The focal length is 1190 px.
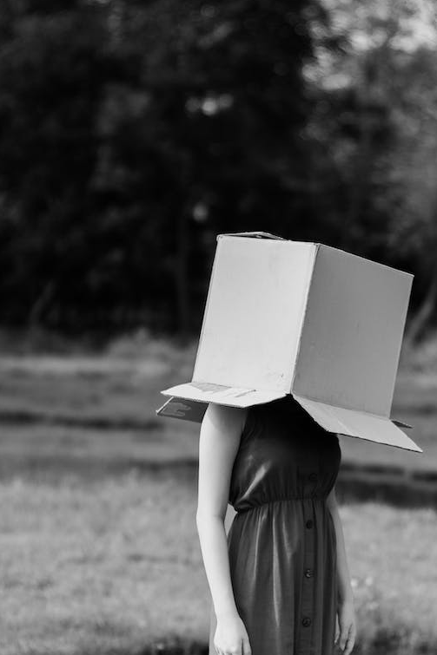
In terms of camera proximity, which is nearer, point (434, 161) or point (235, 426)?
point (235, 426)

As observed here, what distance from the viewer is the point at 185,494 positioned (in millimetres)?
10428

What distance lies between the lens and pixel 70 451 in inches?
510

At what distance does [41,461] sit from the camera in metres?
12.1

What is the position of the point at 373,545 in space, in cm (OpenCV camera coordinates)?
(114, 160, 862)

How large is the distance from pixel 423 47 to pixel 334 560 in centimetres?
3351

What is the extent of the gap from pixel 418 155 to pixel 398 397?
11.4 metres

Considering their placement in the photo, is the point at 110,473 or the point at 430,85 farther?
the point at 430,85

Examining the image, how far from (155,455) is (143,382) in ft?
27.4

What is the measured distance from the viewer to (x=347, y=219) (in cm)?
3533

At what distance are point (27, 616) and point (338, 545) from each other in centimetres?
349

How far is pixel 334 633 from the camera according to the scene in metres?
3.74

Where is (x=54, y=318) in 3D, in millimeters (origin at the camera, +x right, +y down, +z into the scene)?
(-4769, -238, 34824)

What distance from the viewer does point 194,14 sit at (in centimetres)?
3427

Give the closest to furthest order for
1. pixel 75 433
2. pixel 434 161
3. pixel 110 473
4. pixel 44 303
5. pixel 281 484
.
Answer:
pixel 281 484
pixel 110 473
pixel 75 433
pixel 434 161
pixel 44 303

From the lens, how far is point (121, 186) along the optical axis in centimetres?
3362

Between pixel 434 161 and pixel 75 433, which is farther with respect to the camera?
pixel 434 161

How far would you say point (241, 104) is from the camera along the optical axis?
34244mm

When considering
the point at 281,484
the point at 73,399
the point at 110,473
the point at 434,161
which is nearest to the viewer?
the point at 281,484

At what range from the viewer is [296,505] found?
3551 mm

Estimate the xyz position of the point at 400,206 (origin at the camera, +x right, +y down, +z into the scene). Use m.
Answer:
(4.95, -3.26, 32.34)

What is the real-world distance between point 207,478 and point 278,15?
3265cm

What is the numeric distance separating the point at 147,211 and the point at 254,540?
103 ft
